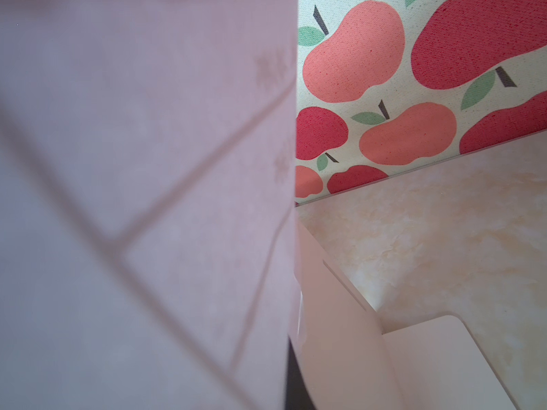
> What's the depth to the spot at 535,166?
36.3 cm
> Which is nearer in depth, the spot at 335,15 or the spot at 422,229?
the spot at 335,15
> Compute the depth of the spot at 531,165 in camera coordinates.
36.8 cm
